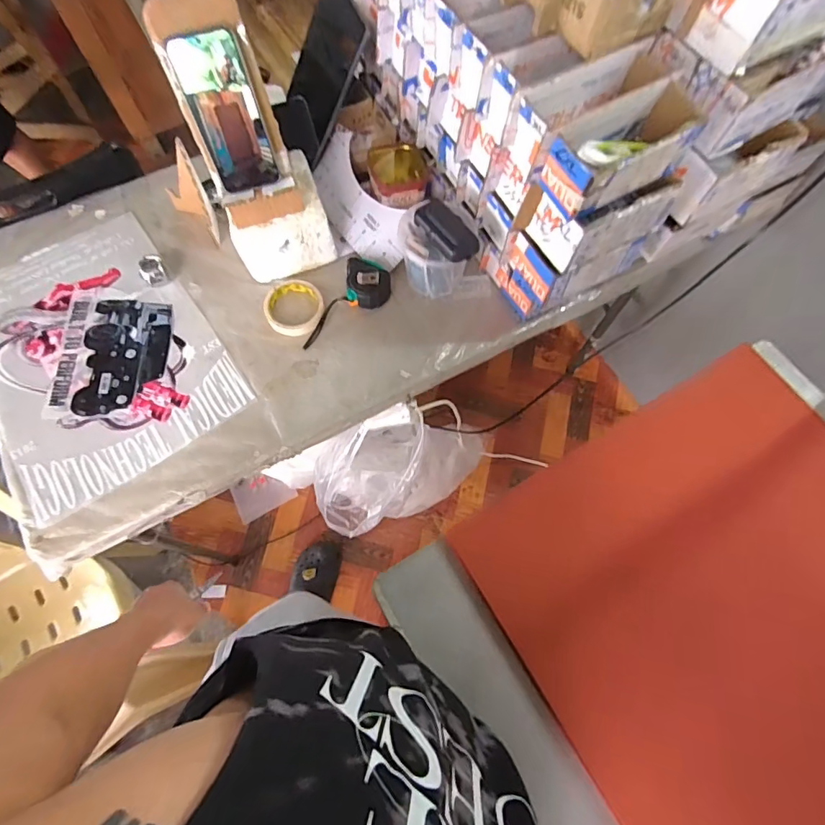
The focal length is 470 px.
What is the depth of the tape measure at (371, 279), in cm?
75.2
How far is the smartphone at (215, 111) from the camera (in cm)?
57.2
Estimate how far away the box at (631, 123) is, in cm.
51.6
